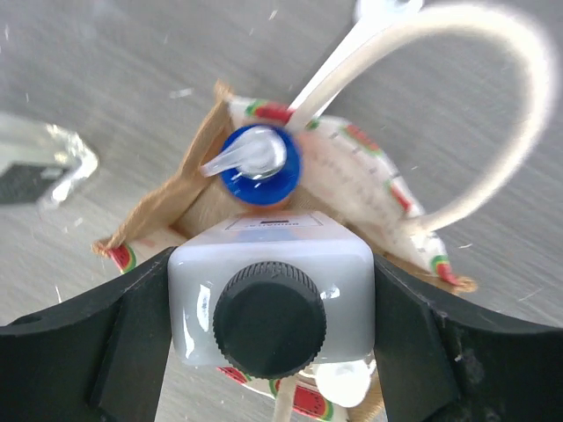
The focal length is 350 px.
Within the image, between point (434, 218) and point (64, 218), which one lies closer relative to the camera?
point (434, 218)

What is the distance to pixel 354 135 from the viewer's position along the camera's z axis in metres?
0.224

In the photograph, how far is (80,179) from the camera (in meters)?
0.359

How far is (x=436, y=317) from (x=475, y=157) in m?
0.344

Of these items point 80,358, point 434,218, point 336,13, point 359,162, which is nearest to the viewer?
point 80,358

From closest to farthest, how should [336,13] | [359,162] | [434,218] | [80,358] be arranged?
[80,358], [434,218], [359,162], [336,13]

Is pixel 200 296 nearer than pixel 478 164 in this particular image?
Yes

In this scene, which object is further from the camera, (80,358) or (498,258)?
(498,258)

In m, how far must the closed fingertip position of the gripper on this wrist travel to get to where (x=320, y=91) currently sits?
0.090

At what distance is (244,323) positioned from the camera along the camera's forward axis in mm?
104

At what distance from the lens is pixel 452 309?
8.0 cm

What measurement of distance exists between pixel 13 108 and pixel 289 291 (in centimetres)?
39.6

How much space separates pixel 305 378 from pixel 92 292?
0.176 meters

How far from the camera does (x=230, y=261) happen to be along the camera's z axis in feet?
0.400

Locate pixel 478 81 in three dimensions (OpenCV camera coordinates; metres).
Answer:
(0.209, -0.139, 0.355)

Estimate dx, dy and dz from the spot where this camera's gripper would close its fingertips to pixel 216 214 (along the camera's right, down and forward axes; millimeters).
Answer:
(-61, -19, 213)

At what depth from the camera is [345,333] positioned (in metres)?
0.119

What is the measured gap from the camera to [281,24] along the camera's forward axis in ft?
1.147

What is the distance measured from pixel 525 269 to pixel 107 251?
409 millimetres

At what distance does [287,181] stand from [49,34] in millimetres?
312

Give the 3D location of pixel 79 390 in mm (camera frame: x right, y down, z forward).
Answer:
(-40, 36, 70)

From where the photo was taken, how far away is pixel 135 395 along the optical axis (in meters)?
0.096

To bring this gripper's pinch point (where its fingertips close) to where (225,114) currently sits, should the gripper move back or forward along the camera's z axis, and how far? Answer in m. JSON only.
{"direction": "forward", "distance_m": 0.071}

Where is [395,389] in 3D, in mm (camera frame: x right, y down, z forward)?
(36, 52, 103)

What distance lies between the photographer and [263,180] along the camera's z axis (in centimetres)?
22.7

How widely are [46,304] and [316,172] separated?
0.321 meters

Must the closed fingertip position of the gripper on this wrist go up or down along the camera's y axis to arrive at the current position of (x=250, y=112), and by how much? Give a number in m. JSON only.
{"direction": "up", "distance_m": 0.083}
